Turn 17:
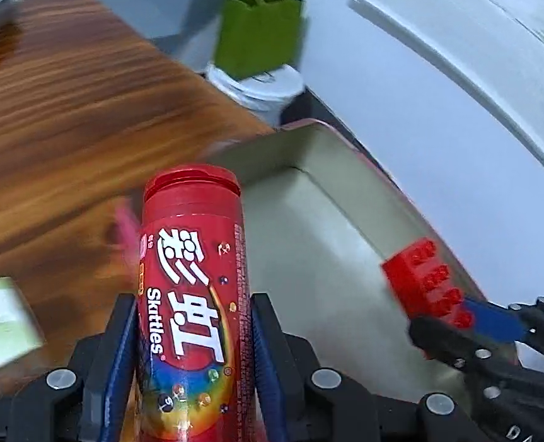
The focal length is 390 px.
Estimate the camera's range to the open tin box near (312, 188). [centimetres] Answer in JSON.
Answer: {"answer_cm": 33}
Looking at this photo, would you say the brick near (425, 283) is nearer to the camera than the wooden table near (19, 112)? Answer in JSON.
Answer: {"answer": true}
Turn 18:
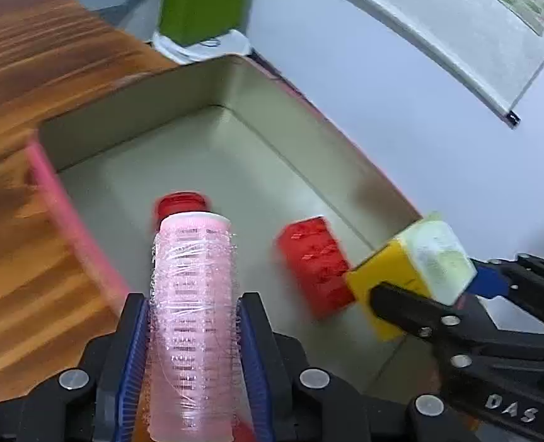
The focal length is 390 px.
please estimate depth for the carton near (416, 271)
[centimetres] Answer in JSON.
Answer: {"answer_cm": 17}
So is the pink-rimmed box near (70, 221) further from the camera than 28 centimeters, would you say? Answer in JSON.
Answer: {"answer": false}
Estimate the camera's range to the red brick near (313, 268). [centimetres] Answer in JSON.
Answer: {"answer_cm": 24}
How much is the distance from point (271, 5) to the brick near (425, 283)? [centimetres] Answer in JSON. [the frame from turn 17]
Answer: {"answer_cm": 106}
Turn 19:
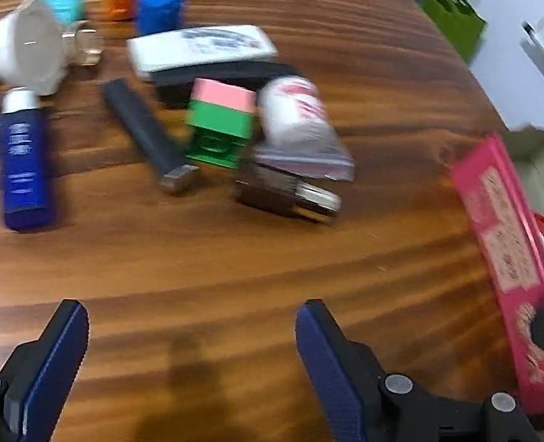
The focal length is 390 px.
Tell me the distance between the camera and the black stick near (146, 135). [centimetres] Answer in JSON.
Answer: {"answer_cm": 20}
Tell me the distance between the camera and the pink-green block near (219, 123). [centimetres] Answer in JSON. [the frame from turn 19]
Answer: {"answer_cm": 20}
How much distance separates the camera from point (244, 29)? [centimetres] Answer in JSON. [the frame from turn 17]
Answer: {"answer_cm": 101}
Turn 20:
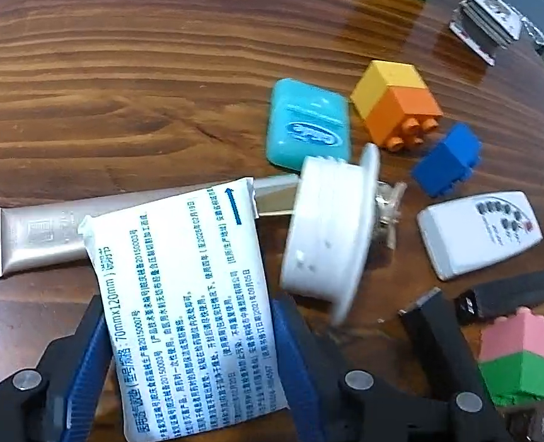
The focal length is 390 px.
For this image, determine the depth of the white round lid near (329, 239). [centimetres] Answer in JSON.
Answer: {"answer_cm": 11}
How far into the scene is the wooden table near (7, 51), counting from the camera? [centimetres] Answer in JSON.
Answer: {"answer_cm": 16}
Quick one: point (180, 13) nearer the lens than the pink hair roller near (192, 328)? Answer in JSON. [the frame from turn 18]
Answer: {"answer": false}
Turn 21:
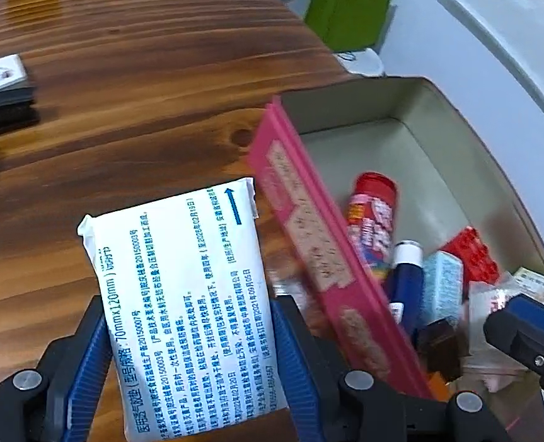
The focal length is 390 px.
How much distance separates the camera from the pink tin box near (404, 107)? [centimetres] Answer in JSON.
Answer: {"answer_cm": 33}
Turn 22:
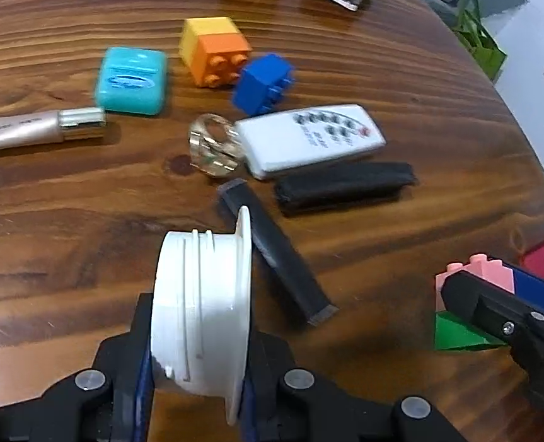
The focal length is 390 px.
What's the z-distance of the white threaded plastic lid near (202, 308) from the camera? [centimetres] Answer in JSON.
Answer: {"answer_cm": 9}
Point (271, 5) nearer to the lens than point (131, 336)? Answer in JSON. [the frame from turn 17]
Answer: {"answer": false}
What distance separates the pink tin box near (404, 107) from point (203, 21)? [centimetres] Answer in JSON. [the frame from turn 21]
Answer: {"answer_cm": 21}
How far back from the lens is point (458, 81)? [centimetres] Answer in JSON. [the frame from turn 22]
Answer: {"answer_cm": 40}
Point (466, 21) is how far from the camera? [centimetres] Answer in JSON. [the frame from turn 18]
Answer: {"answer_cm": 78}
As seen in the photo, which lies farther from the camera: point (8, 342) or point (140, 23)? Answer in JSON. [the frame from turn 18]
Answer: {"answer": "point (140, 23)"}
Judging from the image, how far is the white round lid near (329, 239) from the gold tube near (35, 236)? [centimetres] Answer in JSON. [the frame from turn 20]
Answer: {"answer_cm": 10}
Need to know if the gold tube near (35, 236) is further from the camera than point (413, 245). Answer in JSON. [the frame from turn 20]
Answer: {"answer": false}
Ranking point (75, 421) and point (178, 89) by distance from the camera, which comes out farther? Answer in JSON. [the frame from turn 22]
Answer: {"answer": "point (178, 89)"}
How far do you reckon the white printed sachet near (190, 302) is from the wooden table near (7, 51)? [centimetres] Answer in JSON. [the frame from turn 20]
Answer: {"answer_cm": 18}
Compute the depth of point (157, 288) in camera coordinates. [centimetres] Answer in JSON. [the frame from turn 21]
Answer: {"answer_cm": 10}
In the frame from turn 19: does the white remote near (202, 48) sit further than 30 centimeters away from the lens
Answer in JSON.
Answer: {"answer": false}
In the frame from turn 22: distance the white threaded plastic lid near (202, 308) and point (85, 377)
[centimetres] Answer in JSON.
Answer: {"answer_cm": 3}
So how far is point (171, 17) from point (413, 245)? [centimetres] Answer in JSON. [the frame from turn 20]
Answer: {"answer_cm": 19}
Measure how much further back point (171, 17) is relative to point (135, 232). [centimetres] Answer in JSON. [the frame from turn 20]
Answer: {"answer_cm": 10}
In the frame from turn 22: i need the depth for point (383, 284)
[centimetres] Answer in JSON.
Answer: {"answer_cm": 23}
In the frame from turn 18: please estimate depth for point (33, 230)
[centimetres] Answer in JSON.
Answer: {"answer_cm": 20}
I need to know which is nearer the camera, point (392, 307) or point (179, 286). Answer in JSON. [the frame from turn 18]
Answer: {"answer": "point (179, 286)"}
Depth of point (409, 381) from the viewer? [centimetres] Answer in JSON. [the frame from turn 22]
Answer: {"answer_cm": 20}
